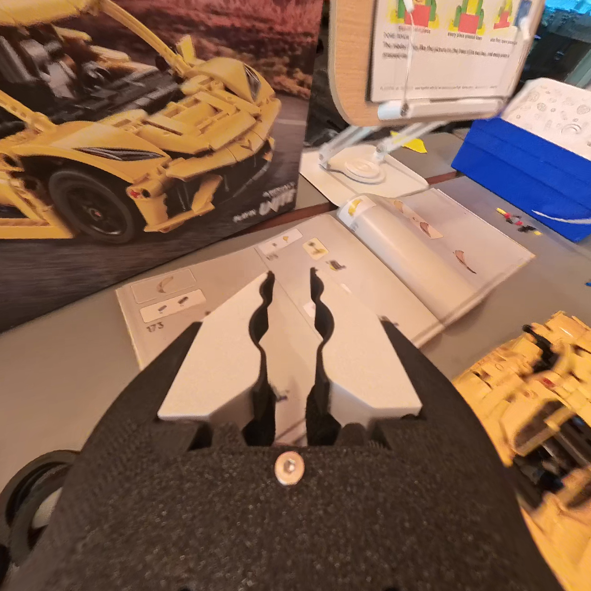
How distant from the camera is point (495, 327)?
28.3cm

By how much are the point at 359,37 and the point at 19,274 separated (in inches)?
13.18

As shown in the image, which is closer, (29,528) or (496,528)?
(496,528)

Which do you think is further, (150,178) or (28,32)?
(150,178)

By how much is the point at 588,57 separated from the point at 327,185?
785.4 cm

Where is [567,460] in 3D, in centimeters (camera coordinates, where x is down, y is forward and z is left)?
(10.6, 15.9, -17.5)

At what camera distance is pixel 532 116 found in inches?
18.31

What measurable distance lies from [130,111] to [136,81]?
17 mm

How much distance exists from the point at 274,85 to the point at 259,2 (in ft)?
0.16

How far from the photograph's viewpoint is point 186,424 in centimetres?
6.1

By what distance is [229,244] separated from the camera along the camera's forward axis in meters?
0.29

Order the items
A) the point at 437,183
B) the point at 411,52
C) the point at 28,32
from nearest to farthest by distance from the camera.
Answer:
the point at 28,32 → the point at 411,52 → the point at 437,183

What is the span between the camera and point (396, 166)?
481 millimetres

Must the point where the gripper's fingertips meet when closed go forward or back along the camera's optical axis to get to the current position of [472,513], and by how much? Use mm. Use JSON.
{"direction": "back", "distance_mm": 109}

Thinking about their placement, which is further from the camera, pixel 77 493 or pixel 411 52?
pixel 411 52

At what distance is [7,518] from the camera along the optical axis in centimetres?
13.1

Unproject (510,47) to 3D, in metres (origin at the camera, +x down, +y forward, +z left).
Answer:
(-0.320, 0.320, -0.278)

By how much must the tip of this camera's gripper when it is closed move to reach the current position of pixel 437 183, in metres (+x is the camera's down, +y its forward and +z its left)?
(-0.198, 0.319, -0.271)

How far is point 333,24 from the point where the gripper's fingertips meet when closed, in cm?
22.1

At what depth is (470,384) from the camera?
0.18m

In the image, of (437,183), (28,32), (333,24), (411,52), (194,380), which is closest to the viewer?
(194,380)

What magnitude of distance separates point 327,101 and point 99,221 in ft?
5.09

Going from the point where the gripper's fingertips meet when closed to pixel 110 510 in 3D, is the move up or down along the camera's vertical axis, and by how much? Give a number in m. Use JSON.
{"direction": "down", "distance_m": 0.053}

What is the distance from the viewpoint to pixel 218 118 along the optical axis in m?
0.20

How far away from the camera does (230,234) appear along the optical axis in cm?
29.3

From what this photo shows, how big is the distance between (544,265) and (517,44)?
0.984 ft

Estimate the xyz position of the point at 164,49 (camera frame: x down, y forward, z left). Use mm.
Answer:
(-154, 155, 81)
